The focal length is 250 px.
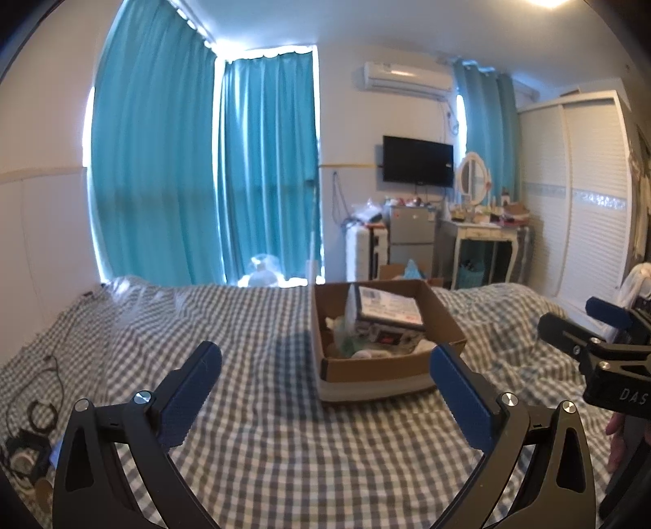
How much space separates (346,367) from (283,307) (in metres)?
0.291

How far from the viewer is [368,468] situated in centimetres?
20.9

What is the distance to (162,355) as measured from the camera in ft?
1.094

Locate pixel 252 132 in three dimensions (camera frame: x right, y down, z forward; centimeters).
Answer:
(-64.6, -125.3, 193.1)

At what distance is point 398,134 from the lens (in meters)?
1.859

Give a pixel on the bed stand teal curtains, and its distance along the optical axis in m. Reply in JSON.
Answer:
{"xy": [203, 162], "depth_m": 1.647}

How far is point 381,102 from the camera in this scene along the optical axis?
5.827 feet

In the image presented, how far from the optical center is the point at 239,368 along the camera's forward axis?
366mm

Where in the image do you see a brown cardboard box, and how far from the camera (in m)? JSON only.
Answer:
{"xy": [378, 368], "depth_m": 0.272}

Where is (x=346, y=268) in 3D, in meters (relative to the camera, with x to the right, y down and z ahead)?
(0.193, -0.027, 2.183)

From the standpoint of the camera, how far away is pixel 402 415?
0.289 meters

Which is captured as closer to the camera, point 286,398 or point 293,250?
point 286,398

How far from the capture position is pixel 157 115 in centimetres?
98.1

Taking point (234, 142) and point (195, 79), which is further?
point (234, 142)

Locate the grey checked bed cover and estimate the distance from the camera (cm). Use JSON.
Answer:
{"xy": [265, 447], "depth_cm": 24.0}

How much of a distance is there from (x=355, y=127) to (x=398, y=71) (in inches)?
26.75

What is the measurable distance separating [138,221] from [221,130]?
1.362 meters

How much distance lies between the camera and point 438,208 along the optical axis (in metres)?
2.004

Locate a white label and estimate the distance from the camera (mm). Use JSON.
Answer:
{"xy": [387, 311], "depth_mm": 340}

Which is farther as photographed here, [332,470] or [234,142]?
[234,142]

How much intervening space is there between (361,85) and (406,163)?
0.819 m
